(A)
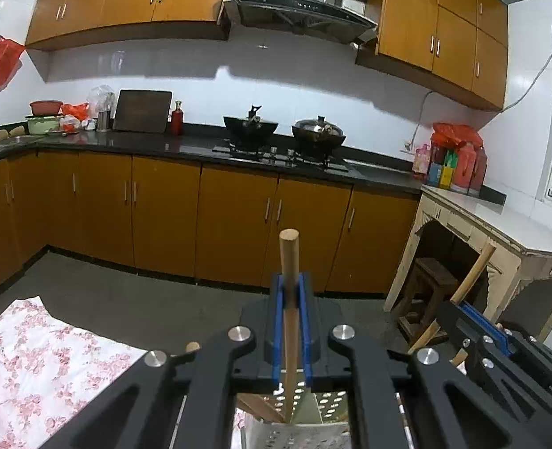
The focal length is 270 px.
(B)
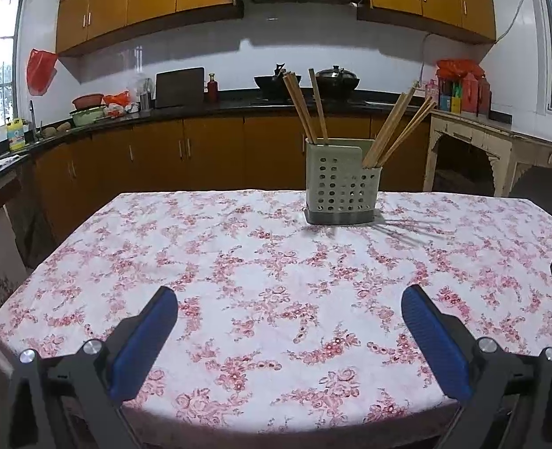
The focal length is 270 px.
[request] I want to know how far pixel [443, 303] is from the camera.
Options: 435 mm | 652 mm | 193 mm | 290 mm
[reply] 290 mm
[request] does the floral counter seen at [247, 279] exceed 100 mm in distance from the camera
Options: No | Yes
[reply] Yes
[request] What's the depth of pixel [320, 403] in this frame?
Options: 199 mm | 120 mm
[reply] 199 mm
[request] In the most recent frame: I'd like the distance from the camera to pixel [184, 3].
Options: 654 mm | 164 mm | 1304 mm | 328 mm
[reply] 1304 mm
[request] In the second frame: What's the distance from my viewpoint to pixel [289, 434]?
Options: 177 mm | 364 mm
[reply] 177 mm
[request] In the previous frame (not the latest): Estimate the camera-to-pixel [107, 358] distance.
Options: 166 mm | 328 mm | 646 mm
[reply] 328 mm
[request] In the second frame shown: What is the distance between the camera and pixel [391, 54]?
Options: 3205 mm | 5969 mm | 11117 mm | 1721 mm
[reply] 1721 mm
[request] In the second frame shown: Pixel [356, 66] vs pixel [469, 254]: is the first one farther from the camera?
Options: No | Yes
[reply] Yes
